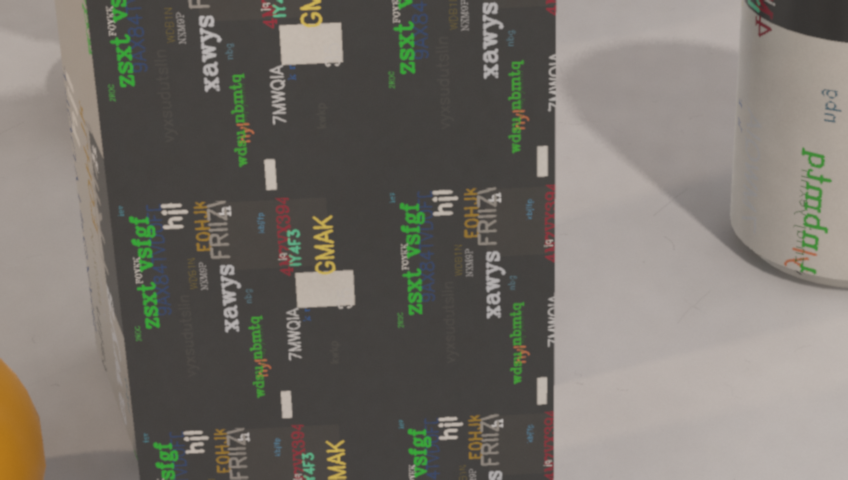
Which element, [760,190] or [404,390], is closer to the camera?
[404,390]

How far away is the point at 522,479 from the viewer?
463 millimetres

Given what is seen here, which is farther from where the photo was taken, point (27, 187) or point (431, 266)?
point (27, 187)

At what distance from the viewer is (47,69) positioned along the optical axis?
30.92 inches

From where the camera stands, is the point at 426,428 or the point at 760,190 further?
the point at 760,190

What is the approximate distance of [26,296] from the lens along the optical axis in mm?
627

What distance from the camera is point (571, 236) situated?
652mm

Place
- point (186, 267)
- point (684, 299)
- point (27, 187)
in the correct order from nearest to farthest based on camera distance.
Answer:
point (186, 267)
point (684, 299)
point (27, 187)

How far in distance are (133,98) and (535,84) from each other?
8.3 cm

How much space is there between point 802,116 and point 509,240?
188mm

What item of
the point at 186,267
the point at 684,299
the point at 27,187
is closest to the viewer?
the point at 186,267

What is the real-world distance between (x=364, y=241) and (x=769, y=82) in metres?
0.209

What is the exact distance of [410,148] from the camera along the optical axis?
42.1 centimetres

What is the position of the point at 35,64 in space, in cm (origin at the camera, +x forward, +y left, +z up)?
(79.0, 15.3, 6.9)

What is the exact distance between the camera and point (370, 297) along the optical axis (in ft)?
1.436

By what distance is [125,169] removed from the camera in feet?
1.378

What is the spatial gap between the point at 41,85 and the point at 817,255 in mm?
319

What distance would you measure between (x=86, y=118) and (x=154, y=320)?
0.101m

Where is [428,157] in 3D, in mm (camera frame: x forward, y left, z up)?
(423, -1, 17)

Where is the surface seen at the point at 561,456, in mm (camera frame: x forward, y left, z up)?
(542, -37, -58)

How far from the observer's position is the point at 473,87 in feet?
1.364

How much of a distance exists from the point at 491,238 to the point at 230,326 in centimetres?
6.0

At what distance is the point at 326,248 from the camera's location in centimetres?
43.1
